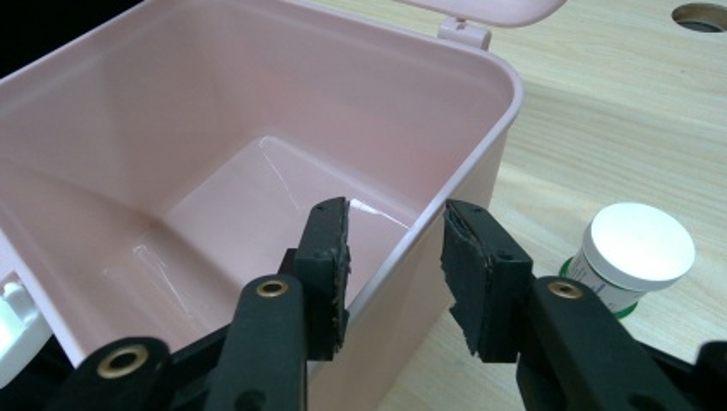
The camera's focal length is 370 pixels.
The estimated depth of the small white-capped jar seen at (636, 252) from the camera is 16.3cm.
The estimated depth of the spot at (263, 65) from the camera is 25.7cm.
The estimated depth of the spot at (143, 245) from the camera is 26.5cm.
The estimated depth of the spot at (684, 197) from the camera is 23.4cm.
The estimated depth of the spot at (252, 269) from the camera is 24.4cm.
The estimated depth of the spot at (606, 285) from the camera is 17.5cm.
